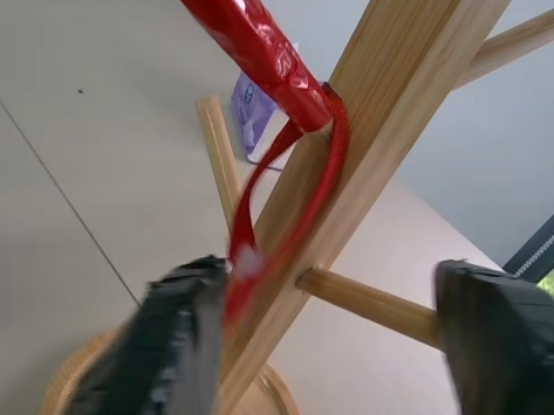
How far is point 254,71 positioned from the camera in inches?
3.40

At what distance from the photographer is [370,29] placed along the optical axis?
4.41 inches

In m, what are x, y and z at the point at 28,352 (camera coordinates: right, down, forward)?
(-0.123, 0.072, 0.225)

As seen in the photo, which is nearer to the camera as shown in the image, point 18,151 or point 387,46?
point 387,46

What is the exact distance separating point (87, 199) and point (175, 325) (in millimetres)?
285

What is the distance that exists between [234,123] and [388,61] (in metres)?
0.413

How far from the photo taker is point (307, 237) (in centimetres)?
14.1

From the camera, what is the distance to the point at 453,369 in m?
0.090

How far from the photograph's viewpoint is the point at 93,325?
0.827 feet

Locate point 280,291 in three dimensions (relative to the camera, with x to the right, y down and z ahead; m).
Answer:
(0.001, 0.028, 0.153)

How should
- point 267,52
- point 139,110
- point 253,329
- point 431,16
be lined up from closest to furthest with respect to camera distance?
point 267,52 < point 431,16 < point 253,329 < point 139,110

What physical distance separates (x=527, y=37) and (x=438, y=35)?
0.157 ft

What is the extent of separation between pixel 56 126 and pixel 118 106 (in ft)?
0.255

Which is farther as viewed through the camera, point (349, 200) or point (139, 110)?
point (139, 110)

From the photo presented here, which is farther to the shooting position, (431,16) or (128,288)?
(128,288)

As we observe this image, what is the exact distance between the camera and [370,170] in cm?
13.2

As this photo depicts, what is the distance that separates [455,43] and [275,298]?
93 millimetres

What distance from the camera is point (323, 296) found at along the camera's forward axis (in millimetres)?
142

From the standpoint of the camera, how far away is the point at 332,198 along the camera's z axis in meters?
0.134

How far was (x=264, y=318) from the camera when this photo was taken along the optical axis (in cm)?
16.1

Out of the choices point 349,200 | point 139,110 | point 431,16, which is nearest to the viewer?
point 431,16

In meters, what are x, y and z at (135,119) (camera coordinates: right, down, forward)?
(-0.132, -0.081, 0.438)

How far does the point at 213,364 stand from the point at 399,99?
79 millimetres
